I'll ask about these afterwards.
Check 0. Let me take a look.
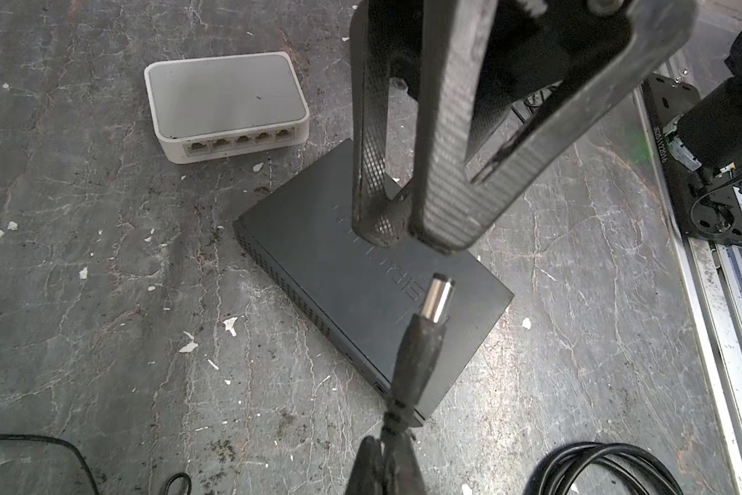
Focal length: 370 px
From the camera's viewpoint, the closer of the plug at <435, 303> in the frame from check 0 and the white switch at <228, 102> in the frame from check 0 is the plug.
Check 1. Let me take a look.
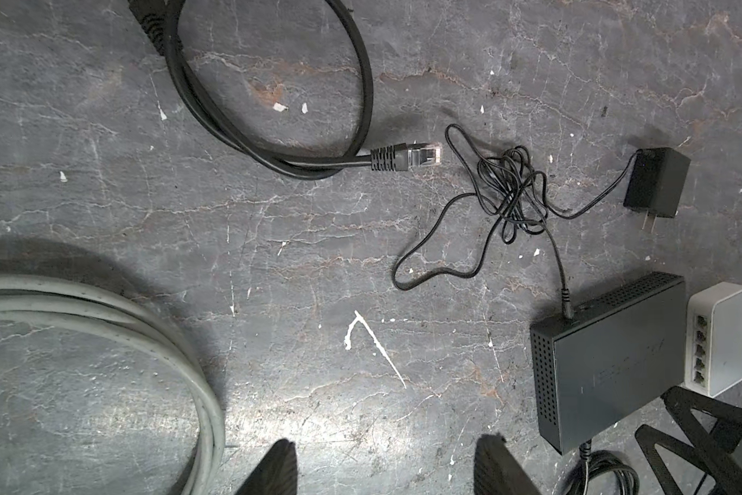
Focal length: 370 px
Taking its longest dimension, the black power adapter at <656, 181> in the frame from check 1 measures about 7.3 centimeters.
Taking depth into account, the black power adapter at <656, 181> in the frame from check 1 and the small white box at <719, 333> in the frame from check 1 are 19.5 centimeters apart.
